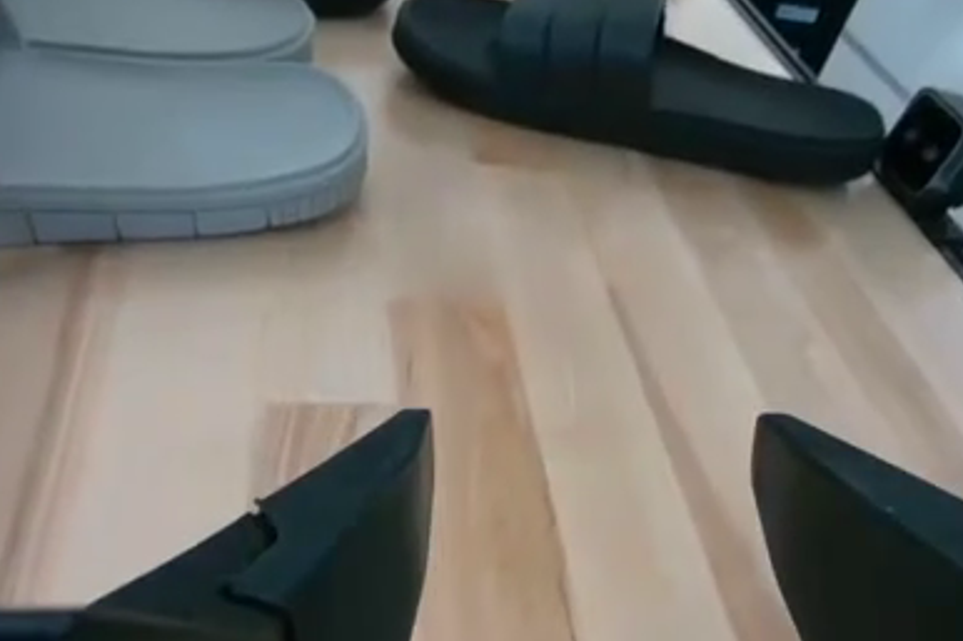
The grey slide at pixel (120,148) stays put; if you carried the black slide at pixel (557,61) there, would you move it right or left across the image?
Left
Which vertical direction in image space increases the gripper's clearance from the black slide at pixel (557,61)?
Down
